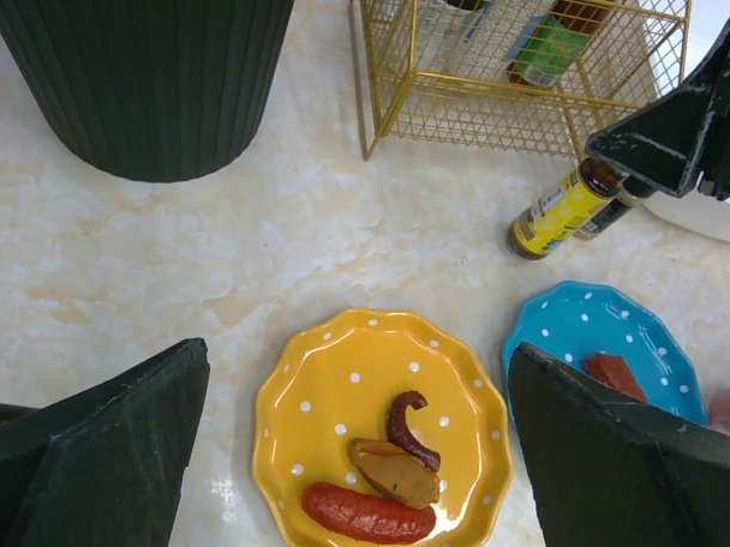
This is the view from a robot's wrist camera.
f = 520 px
In the camera view, is neither 'the gripper is left of the yellow-capped sauce bottle at [582, 192]' nor 'the yellow-capped sauce bottle at [582, 192] is right of the gripper' false?
a. no
b. yes
b. yes
Gripper's leading side when heading for the yellow-capped sauce bottle at [582, 192], camera view: right or left?
a. right
b. left
a. right
